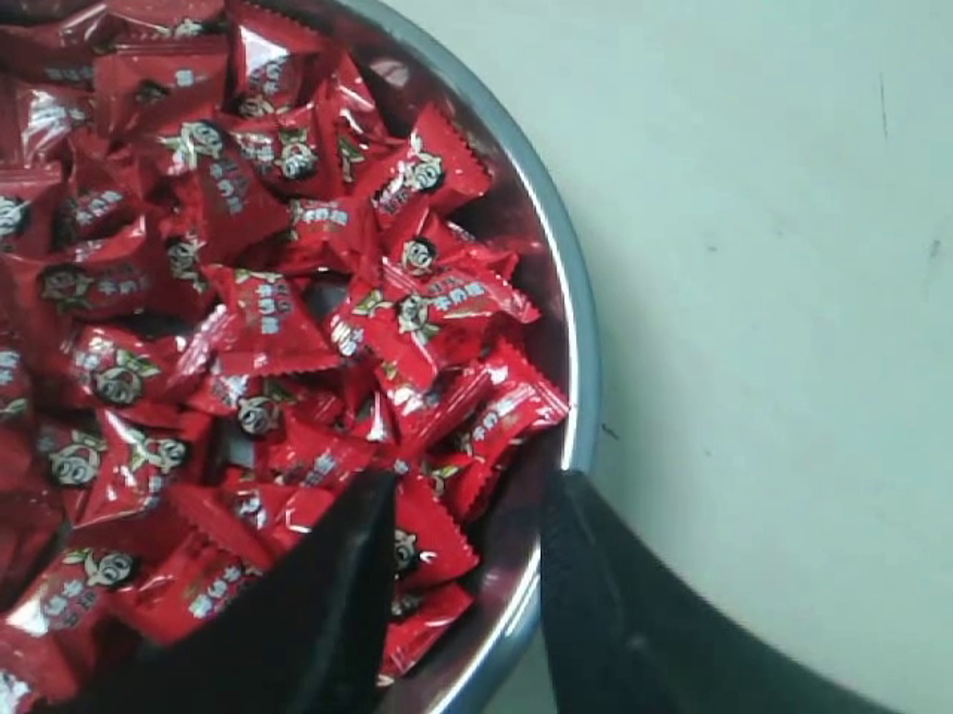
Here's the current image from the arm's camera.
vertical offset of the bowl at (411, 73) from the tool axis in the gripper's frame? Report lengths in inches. Up by 2.6 inches
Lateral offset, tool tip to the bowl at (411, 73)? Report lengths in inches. Left by 0.6 inches
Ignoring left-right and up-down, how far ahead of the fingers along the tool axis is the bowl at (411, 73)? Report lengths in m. 0.122 meters
